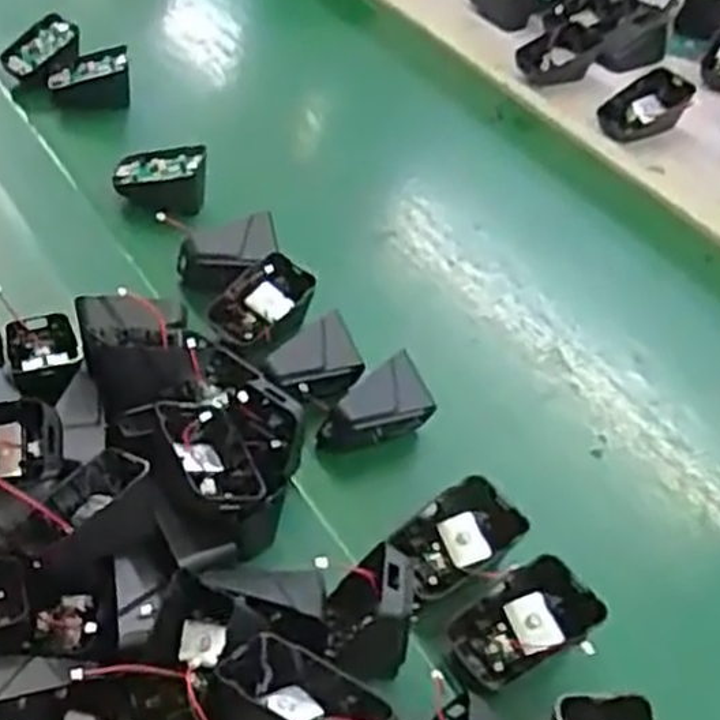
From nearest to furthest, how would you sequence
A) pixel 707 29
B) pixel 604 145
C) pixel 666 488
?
1. pixel 666 488
2. pixel 604 145
3. pixel 707 29

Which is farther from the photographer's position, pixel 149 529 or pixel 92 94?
pixel 92 94

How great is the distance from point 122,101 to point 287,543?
18.47 inches

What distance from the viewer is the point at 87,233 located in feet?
2.395

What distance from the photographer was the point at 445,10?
3.268ft

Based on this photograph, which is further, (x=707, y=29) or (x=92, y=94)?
(x=707, y=29)

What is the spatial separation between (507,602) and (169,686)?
0.177m

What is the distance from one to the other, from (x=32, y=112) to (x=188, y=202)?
0.650 ft

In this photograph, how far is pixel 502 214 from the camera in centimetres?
91.3

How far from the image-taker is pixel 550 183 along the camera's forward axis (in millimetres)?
872

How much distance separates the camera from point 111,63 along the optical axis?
79.3cm

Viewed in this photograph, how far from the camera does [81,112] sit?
31.60 inches

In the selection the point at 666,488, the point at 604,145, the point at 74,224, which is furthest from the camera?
the point at 604,145

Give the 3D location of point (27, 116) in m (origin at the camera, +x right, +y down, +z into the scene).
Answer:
(-0.290, -0.213, 0.798)

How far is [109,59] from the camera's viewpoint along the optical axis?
79.5 centimetres

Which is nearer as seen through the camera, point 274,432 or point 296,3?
point 274,432

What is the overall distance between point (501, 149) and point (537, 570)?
50.1 cm

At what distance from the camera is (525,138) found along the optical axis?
88.1 cm

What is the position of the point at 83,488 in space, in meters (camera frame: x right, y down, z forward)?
(-0.140, 0.065, 0.455)

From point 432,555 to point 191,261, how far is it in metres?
0.261

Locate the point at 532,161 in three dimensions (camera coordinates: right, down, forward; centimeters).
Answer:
(14.2, -17.0, 88.1)

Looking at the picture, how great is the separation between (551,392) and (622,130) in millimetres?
318

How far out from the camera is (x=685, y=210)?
2.612 feet
